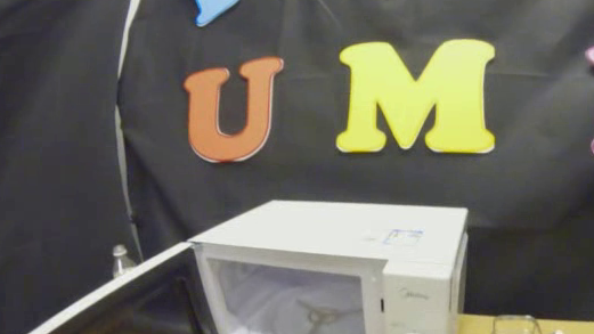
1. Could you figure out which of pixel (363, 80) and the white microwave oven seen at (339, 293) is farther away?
Pixel (363, 80)
